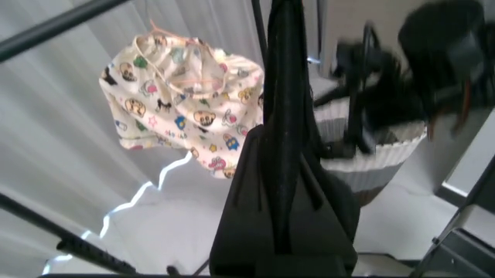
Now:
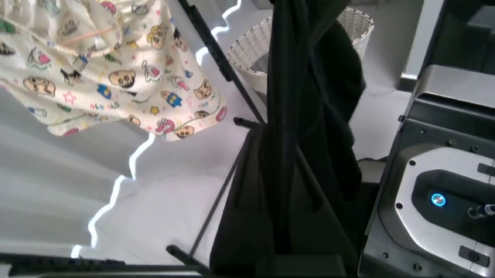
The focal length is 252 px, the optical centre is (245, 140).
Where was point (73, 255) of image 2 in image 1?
[82, 237]
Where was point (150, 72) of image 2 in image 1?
[228, 119]
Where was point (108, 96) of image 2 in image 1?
[181, 127]
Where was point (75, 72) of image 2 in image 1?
[169, 103]
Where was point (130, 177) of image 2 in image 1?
[156, 186]
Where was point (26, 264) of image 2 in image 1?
[72, 244]
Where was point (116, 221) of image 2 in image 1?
[130, 222]
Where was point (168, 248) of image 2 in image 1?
[168, 268]
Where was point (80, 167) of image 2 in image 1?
[121, 164]
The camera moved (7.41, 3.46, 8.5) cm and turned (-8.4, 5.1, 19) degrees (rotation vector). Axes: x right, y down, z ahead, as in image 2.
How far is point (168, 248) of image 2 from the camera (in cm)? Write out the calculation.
Match in image 1: (168, 268)
Lens distortion: small
Without the rotation = (168, 268) rotated by (8.4, -5.1, -19) degrees = (188, 248)
Shift in x = 188 - 168 = 20 px
Pixels from centre = 188 - 245 = -57 px
Depth = (focal length × move right - pixels from centre × move ahead) / shift = (252 × 7.41 - (-57) × 8.5) / 20 = (1867.32 - (-484.5)) / 20 = 2351.82 / 20 = 117.6 cm
